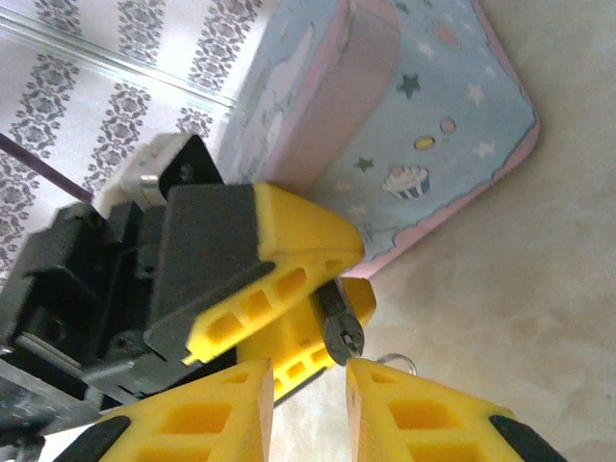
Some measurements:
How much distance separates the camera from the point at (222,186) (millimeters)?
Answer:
130 millimeters
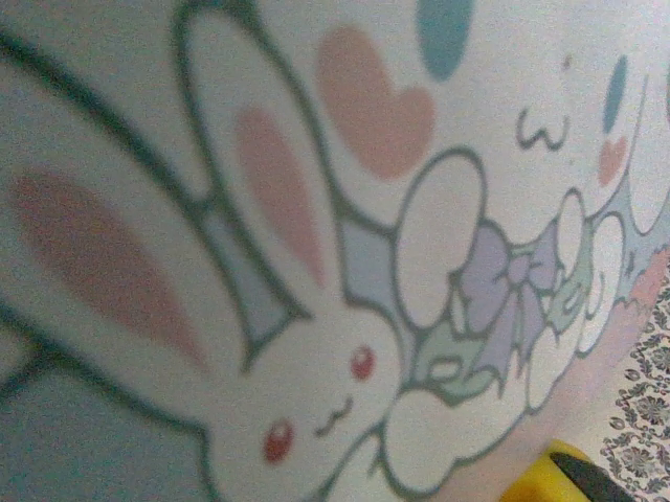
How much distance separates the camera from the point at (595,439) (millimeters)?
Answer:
477 millimeters
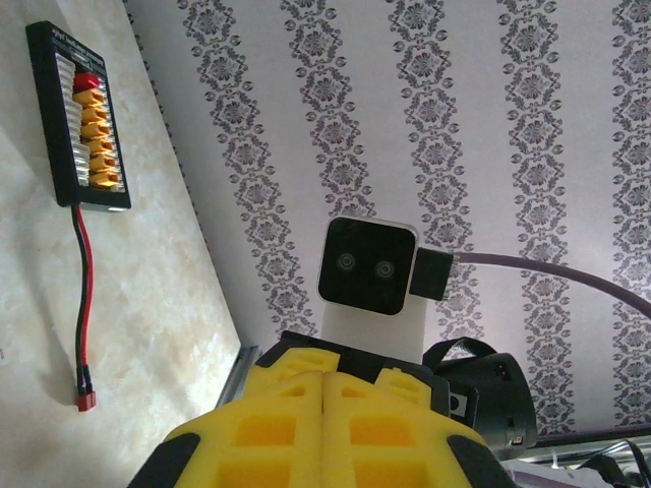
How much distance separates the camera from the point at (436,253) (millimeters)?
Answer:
182 millimeters
